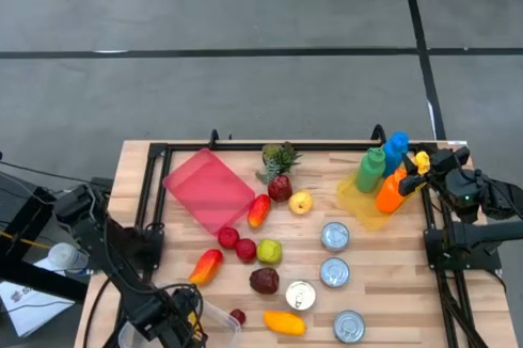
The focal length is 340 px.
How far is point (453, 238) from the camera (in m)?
0.902
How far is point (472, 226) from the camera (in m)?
0.895
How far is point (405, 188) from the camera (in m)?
0.769
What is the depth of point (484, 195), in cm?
68.9
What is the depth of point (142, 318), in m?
0.627
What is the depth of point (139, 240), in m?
0.889
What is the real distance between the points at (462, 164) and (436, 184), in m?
0.100
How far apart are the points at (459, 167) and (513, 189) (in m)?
0.129
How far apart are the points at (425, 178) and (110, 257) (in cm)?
68.4
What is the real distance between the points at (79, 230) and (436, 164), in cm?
71.0
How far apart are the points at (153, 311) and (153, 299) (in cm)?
2.1
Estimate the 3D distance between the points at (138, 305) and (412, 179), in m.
0.623
